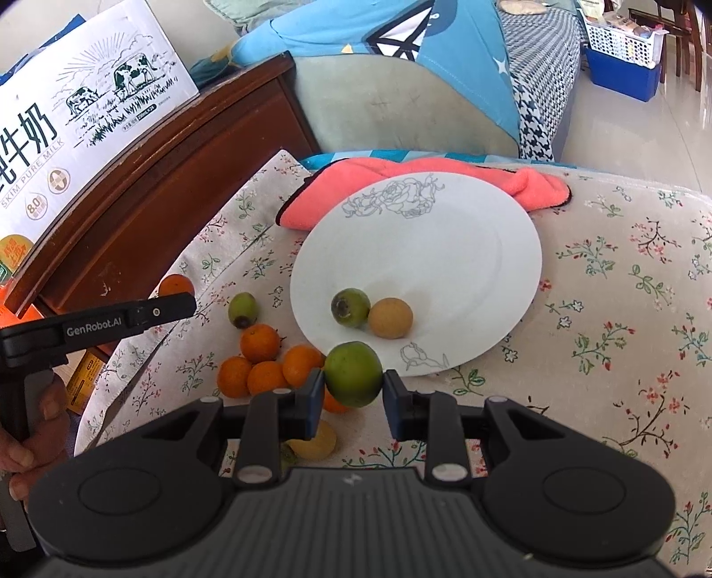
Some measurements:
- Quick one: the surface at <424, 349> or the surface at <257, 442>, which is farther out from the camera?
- the surface at <424, 349>
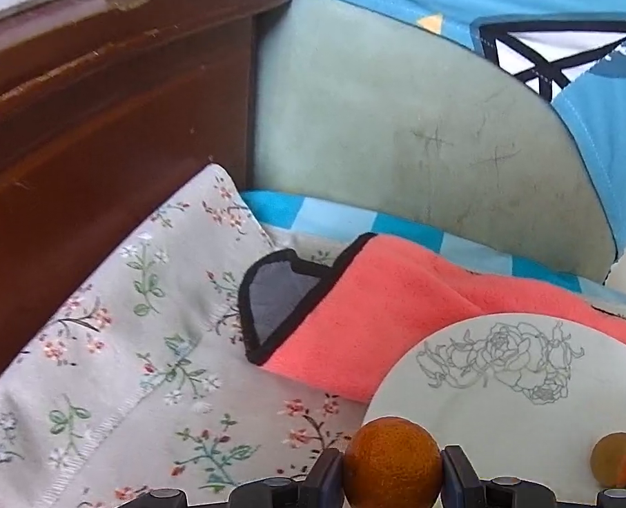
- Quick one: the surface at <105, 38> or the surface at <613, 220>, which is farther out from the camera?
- the surface at <613, 220>
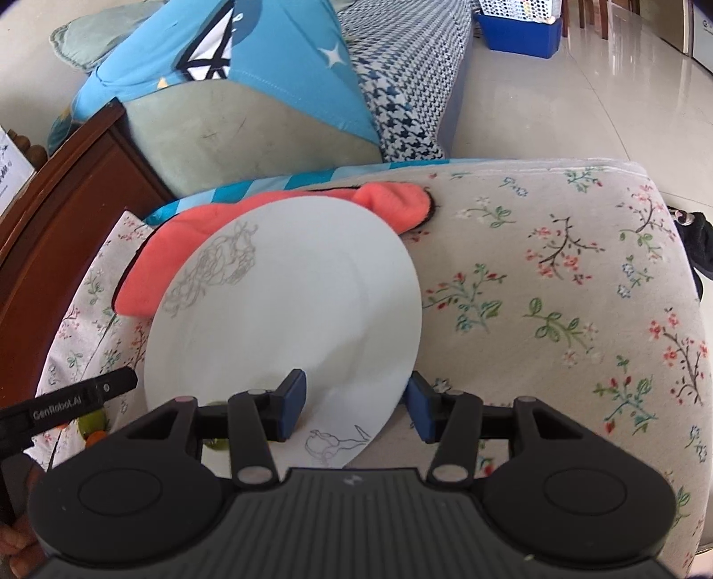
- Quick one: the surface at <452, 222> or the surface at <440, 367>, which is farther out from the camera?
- the surface at <452, 222>
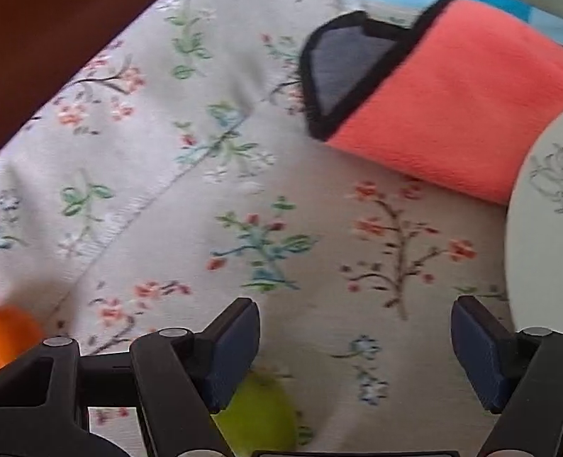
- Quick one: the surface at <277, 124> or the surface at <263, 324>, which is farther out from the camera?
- the surface at <277, 124>
